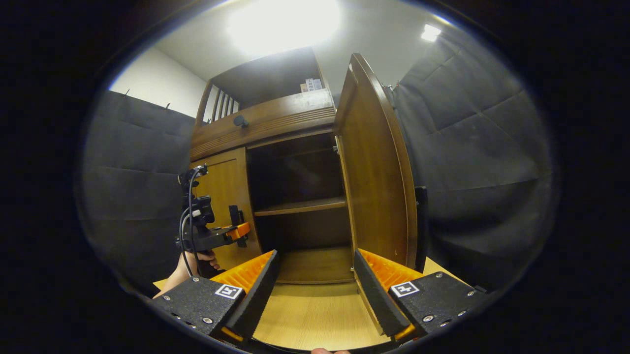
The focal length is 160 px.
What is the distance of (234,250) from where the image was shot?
422 millimetres

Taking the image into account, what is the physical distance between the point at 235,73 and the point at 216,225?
2.842 feet

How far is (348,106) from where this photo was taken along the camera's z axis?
0.734 ft

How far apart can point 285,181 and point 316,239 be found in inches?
14.36

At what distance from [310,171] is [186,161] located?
124.2 cm

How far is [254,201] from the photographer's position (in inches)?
17.46

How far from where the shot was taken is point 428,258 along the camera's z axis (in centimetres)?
42.2

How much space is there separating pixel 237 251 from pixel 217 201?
7.67 inches

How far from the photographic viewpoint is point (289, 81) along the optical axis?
75.6cm

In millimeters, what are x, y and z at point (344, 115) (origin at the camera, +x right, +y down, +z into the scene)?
(52, -135, 263)

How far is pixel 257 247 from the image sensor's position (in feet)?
1.35

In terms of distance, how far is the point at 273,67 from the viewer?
61.1 centimetres

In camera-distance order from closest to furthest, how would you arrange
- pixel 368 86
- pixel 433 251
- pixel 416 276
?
pixel 416 276 < pixel 368 86 < pixel 433 251

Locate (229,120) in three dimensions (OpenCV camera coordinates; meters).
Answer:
(-0.306, -0.240, 0.458)

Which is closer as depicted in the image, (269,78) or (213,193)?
(213,193)

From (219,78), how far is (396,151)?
101.1 centimetres

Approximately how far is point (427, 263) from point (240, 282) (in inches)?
24.61

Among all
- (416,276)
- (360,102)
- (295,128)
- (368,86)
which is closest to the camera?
(416,276)

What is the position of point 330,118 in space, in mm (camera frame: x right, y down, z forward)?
(40, -190, 394)

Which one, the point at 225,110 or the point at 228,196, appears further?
the point at 225,110

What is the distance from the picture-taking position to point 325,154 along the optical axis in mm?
746

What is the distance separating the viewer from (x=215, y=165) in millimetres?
446

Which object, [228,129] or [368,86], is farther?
[228,129]
